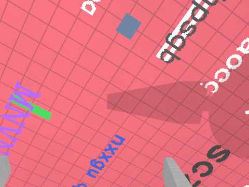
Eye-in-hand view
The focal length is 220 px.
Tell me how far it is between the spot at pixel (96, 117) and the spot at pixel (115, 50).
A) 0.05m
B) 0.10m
A)
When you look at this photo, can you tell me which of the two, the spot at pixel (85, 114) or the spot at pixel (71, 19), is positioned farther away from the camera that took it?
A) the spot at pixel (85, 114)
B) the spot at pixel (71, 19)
A)
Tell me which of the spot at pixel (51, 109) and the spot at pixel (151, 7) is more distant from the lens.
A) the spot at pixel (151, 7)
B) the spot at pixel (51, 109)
B)
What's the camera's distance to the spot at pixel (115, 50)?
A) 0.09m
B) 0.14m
B)
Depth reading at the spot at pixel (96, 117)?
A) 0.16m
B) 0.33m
A)
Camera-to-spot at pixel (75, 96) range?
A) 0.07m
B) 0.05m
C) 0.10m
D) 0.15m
D)
